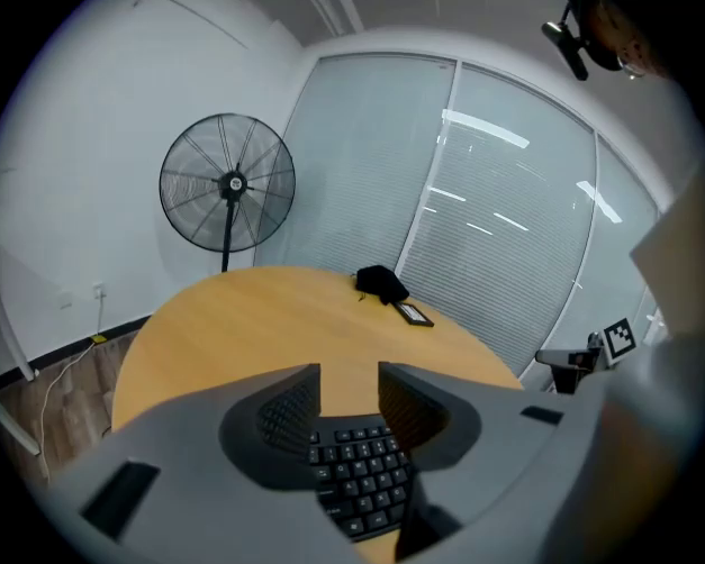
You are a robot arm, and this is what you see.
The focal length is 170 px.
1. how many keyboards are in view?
just one
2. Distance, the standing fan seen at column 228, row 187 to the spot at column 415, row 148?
About 102.4cm.
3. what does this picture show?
it's a fisheye view from a gripper over a wooden table in a room with a fan and glass panels.
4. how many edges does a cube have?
twelve edges
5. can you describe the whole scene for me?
a gripper with dark ridged pads reaches over a rounded wooden table with a black keyboard on it, plus a dark cloth-like item and a small framed object near the far edge. behind the table there's a big round fan next to a plain wall, and glass panels with blinds run along the back. a black and white square marker is off to the right.
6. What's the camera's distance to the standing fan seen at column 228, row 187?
About 71.5cm.
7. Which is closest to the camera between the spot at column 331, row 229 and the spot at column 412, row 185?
The spot at column 412, row 185.
